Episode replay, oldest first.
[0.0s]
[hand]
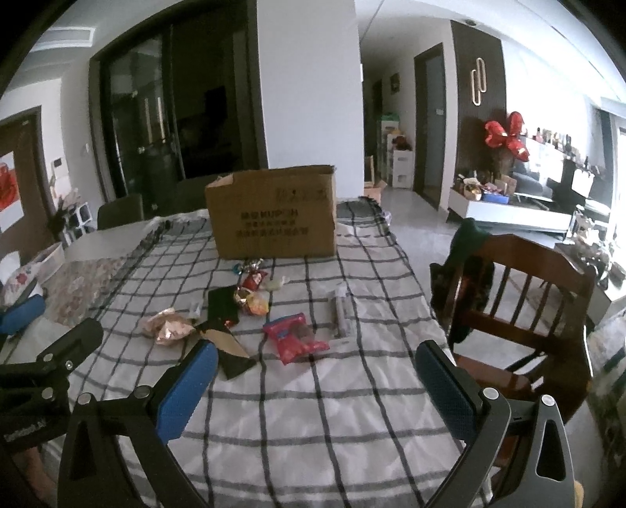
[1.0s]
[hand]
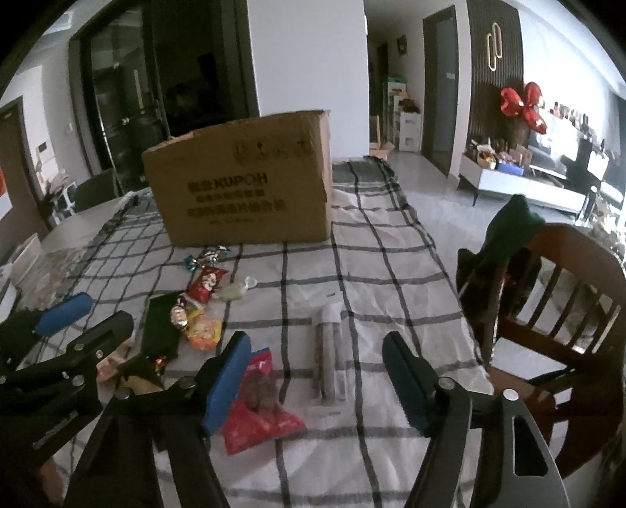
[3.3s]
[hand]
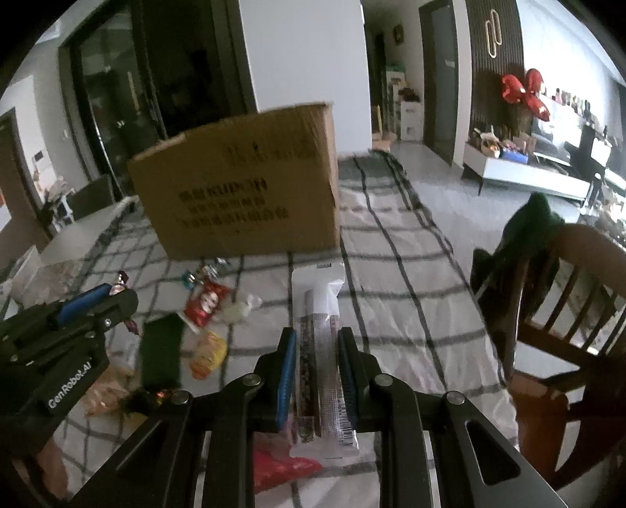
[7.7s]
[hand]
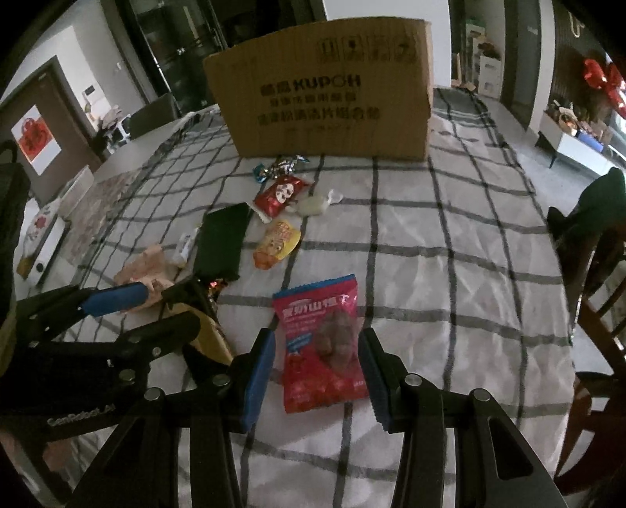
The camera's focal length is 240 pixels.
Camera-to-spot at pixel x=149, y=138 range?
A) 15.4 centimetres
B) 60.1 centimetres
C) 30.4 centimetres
B
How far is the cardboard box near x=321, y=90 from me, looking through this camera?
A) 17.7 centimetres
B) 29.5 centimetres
A
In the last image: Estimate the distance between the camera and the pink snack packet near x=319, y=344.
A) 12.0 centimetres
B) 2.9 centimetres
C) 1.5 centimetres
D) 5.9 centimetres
A
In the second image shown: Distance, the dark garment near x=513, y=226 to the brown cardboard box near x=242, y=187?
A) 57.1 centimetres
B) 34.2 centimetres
B
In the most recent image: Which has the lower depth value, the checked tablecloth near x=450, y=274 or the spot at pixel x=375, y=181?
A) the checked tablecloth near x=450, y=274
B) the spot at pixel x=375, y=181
A
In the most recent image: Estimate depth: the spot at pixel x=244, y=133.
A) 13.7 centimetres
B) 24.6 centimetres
B
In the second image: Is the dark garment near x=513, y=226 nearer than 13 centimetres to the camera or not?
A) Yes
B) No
B
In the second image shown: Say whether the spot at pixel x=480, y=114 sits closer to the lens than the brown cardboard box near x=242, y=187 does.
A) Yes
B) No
B
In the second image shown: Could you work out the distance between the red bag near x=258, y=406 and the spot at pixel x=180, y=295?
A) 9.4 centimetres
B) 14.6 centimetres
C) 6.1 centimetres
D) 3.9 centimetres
B
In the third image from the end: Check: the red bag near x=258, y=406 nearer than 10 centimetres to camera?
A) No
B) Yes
A
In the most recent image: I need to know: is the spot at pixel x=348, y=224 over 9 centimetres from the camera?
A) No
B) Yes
B
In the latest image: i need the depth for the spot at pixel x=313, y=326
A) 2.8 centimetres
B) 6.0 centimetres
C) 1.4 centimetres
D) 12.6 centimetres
D
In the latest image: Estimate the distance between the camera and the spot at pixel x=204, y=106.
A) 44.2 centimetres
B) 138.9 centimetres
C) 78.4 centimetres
B
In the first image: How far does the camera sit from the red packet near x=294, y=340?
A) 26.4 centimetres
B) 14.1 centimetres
A
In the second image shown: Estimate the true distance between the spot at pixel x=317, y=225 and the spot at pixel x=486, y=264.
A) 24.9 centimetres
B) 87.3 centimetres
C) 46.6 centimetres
A
